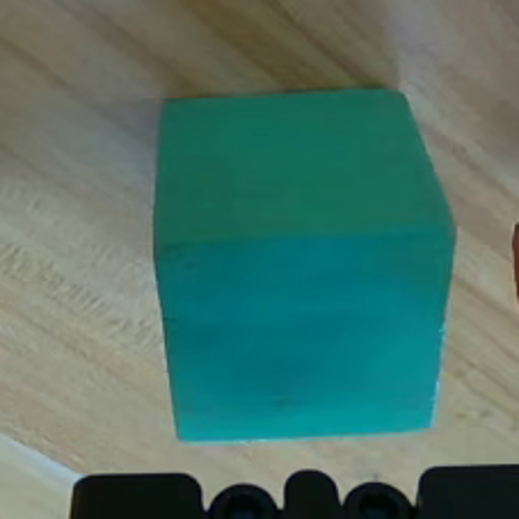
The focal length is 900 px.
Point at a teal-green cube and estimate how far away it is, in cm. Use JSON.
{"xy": [305, 229], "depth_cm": 12.0}
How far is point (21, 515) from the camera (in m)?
0.22
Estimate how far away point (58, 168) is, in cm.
16.0
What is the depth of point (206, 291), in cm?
12.3
